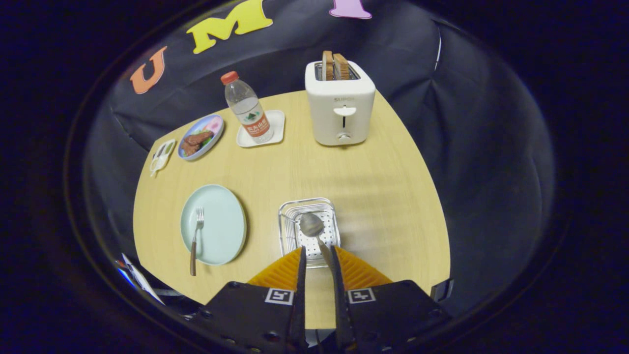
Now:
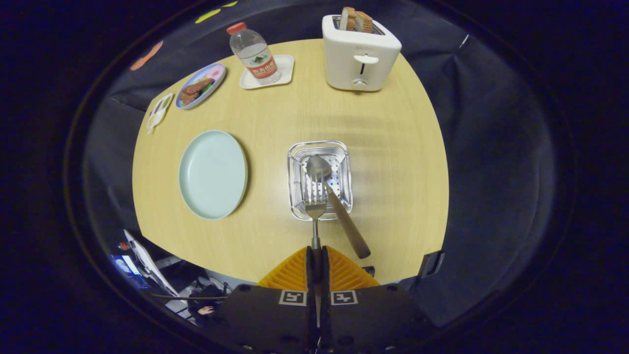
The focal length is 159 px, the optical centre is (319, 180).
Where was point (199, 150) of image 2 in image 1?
[200, 201]
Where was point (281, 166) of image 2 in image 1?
[276, 222]
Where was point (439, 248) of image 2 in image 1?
[445, 280]
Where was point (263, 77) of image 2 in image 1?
[257, 135]
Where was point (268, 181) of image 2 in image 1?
[264, 236]
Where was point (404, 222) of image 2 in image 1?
[403, 265]
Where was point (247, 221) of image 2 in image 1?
[245, 271]
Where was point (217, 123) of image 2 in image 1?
[217, 177]
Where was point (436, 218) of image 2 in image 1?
[436, 254]
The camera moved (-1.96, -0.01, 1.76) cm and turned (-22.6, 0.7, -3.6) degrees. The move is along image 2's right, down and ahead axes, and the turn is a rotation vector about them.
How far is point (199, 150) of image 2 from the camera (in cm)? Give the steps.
Match in image 1: (200, 201)
Lens distortion: too large to triangulate
Estimated depth ≈ 28.6 cm
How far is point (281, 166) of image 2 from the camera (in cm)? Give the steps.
Match in image 1: (276, 222)
Lens distortion: too large to triangulate
Estimated depth ≈ 29.2 cm
